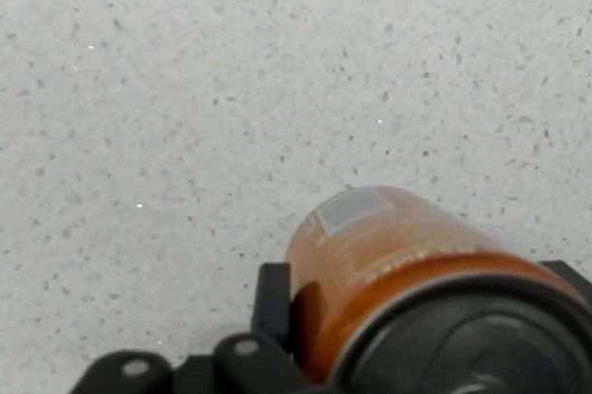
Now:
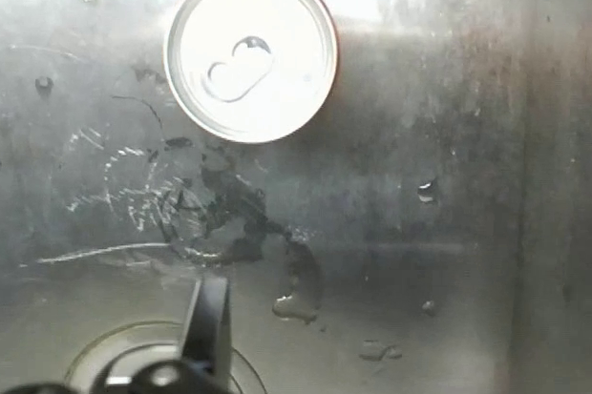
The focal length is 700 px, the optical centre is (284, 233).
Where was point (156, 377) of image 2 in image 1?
on the gripper
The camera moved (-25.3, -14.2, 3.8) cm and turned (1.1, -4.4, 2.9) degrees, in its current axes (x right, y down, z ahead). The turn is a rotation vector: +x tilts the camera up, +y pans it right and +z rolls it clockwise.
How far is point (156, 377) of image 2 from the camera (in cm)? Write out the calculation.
Same point in image 1: it moves with the camera, so can't triangulate
Depth by eye: about 11.5 cm
